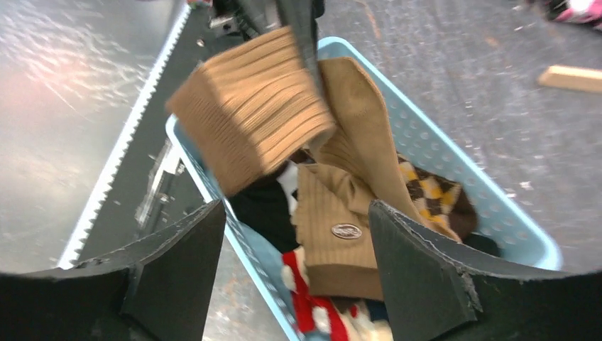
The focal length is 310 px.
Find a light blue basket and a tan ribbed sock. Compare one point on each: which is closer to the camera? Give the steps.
Light blue basket: pixel (529, 249), depth ≈ 25.2 cm
Tan ribbed sock: pixel (247, 106), depth ≈ 14.3 cm
Comparison: 14.3 < 25.2
Closer to the camera: tan ribbed sock
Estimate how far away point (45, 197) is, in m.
0.337
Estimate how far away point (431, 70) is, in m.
0.427
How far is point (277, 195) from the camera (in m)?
0.328
